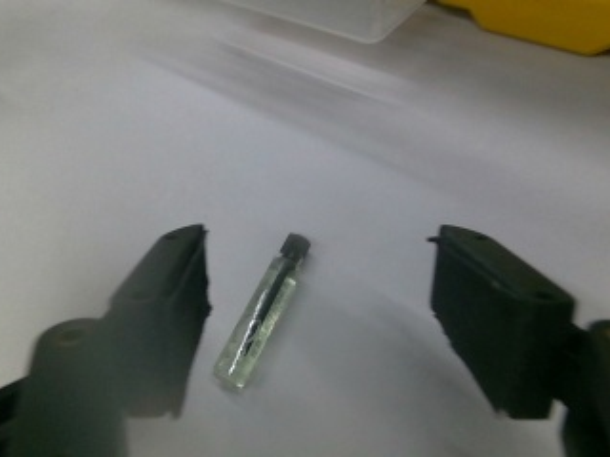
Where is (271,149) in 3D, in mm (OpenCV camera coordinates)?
(-15, -34, 179)

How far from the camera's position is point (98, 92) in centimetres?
22.6

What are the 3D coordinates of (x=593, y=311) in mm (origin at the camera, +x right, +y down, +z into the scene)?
(82, 24, 121)

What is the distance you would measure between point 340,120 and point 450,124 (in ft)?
0.150

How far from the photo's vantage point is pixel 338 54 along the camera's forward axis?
0.214m

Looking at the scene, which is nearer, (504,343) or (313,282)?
(504,343)

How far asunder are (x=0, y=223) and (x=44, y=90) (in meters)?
0.101

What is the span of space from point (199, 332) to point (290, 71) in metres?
0.161

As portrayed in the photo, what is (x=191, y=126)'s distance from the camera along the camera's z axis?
19.6 centimetres

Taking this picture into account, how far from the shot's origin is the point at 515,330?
71mm

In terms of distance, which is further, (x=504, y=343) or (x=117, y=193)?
(x=117, y=193)

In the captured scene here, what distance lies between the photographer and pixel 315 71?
20.8cm

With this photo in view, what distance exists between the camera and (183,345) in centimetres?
7.5

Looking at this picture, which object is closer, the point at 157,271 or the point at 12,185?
the point at 157,271

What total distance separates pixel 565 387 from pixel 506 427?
0.045m

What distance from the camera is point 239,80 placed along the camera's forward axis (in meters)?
0.212

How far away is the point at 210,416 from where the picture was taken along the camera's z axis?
0.387ft
